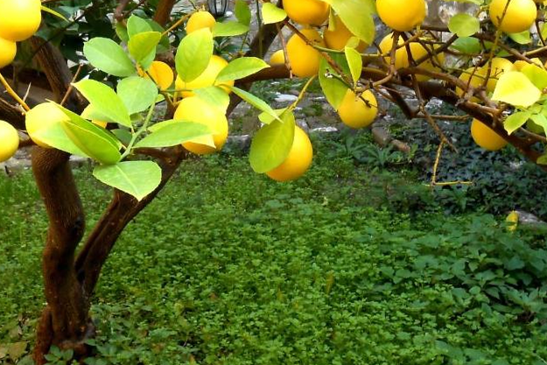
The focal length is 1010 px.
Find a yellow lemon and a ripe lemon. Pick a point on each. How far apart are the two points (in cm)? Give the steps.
Yellow lemon: pixel (294, 158), depth ≈ 125.3 cm
Ripe lemon: pixel (15, 11), depth ≈ 109.5 cm
Offset in the image plane ≈ 36.8 cm
Depth offset = 125.3 − 109.5 = 15.8 cm
Straight-line distance = √(offset in the image plane² + depth offset²) = √(36.8² + 15.8²) = 40.0 cm
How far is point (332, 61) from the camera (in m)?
1.254
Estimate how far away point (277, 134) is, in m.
1.204
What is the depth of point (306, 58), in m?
1.254
